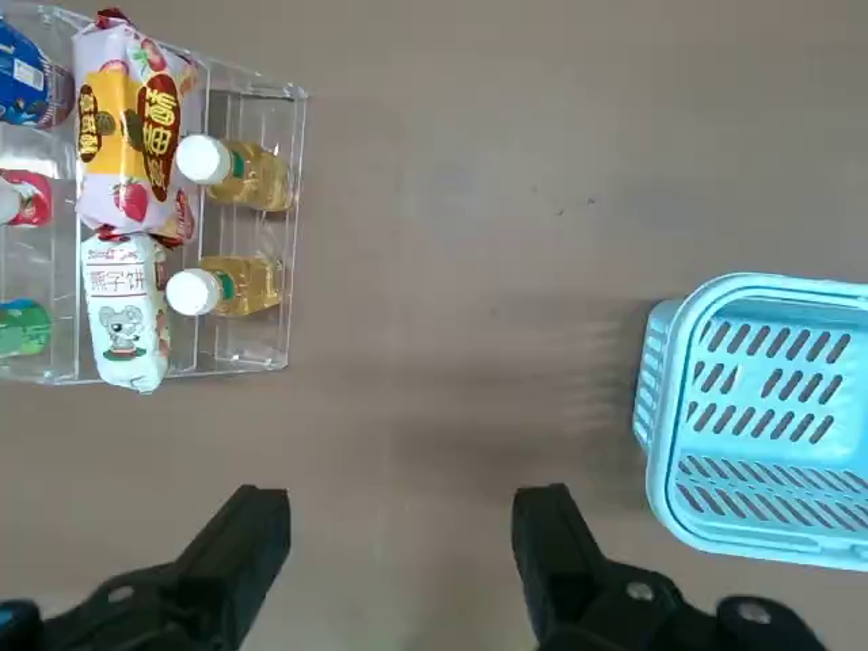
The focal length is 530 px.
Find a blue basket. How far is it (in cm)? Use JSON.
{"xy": [758, 414], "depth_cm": 59.9}
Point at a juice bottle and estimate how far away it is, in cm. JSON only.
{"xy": [231, 288], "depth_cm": 49.5}
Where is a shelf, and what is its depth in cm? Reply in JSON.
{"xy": [259, 360], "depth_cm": 62.4}
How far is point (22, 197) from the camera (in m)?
0.43
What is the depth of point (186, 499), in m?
0.66
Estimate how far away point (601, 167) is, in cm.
57.2
